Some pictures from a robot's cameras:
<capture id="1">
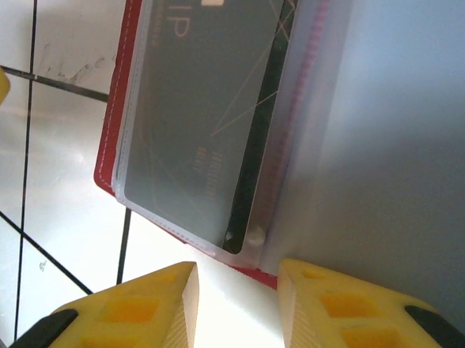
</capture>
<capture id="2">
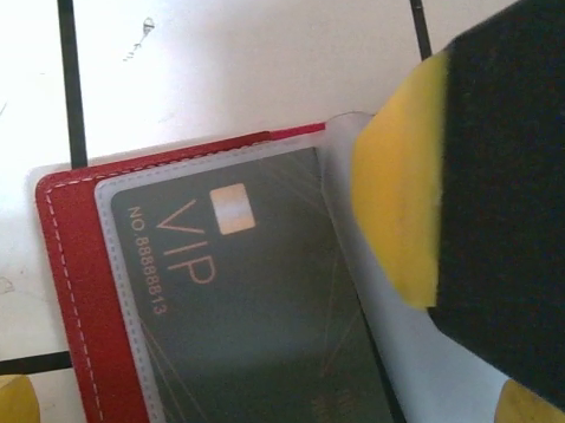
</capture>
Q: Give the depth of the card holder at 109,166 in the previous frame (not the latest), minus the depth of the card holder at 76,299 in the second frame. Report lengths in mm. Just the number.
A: 29
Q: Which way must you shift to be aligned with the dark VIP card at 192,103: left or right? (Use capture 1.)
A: left
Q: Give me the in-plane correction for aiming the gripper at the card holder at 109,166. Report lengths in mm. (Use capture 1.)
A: left: 54, up: 11
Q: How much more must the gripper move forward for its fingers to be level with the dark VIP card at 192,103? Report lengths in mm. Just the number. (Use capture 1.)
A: 30
